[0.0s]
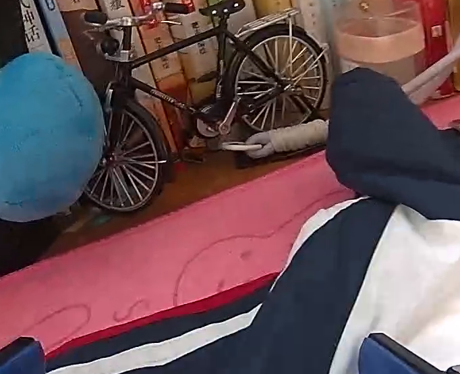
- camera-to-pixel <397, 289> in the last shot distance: 152mm
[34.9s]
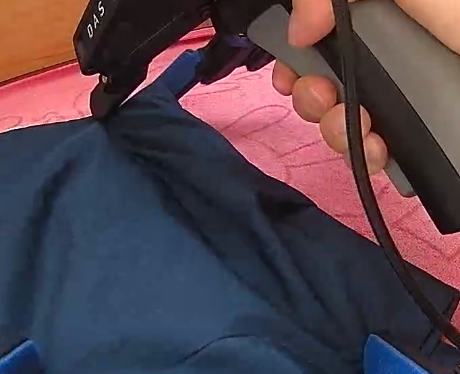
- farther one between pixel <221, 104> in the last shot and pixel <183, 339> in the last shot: pixel <221, 104> in the last shot
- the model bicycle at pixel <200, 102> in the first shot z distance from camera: 281mm
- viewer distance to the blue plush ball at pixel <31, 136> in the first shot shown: 202mm
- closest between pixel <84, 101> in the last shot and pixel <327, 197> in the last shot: pixel <327, 197> in the last shot
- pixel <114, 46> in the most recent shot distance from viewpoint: 196mm
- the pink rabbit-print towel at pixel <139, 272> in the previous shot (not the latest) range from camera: 222mm
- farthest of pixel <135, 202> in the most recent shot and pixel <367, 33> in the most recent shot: pixel <135, 202> in the most recent shot
